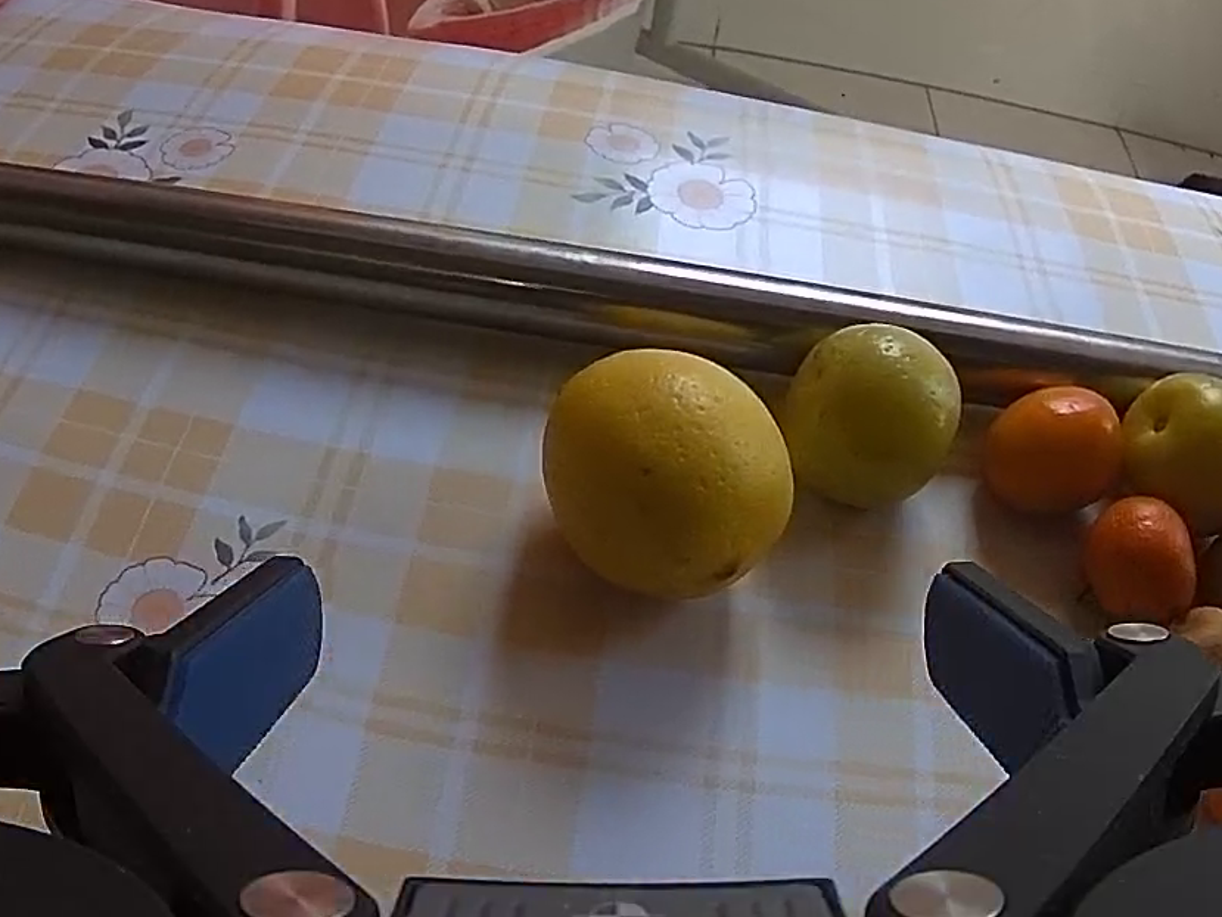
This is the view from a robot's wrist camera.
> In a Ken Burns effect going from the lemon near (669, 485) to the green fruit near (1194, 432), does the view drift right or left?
right
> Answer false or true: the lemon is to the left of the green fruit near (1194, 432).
true
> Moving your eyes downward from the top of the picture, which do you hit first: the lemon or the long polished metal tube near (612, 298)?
the long polished metal tube
